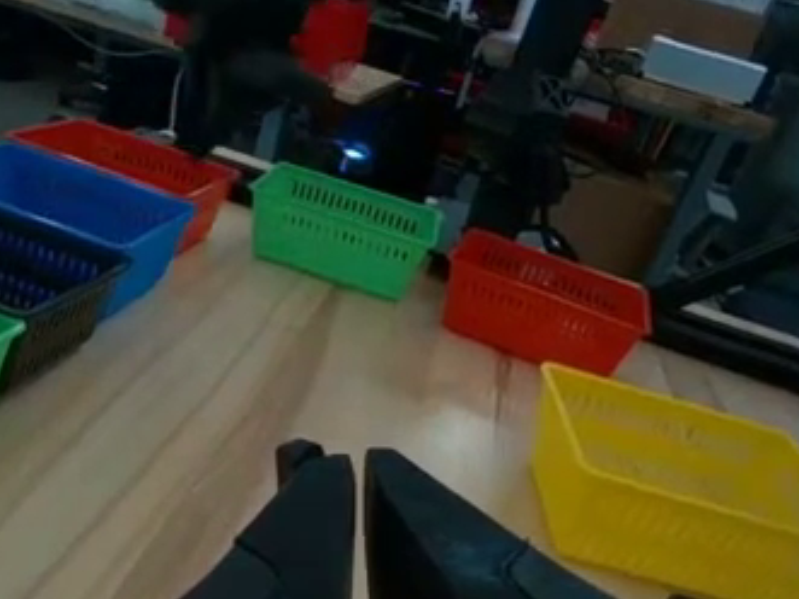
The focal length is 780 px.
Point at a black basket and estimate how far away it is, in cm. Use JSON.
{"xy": [8, 262], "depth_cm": 46.5}
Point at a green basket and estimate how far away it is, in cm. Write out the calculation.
Position in the image: (334, 228)
Opposite edges: (253, 204), (423, 258)
Apparent size = √((423 − 253)² + (258 − 204)²) = 178 px
Actual size ≈ 14.7 cm
Distance = focal length × actual size ÷ apparent size = 780 × 14.7 ÷ 178 = 64.4 cm
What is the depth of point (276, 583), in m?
0.067
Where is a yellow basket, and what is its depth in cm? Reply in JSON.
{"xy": [689, 501], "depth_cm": 36.2}
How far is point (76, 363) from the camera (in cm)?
43.9
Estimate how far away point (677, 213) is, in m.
2.371
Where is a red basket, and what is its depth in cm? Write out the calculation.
Position in the image: (539, 307)
Opposite edges: (450, 276), (639, 342)
Apparent size = √((639 − 450)² + (342 − 276)²) = 200 px
Actual size ≈ 14.8 cm
Distance = focal length × actual size ÷ apparent size = 780 × 14.8 ÷ 200 = 57.7 cm
